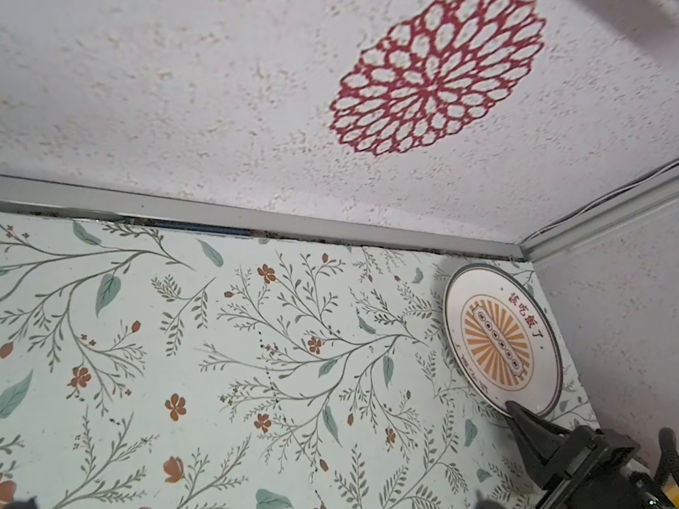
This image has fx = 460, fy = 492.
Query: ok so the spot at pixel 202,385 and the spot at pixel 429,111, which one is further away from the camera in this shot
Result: The spot at pixel 429,111.
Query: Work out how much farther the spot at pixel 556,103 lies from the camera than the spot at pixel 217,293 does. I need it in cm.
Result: Approximately 11.2 cm.
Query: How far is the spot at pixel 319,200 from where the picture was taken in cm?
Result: Approximately 51.0 cm.
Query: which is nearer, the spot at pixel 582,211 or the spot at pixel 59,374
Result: The spot at pixel 59,374.
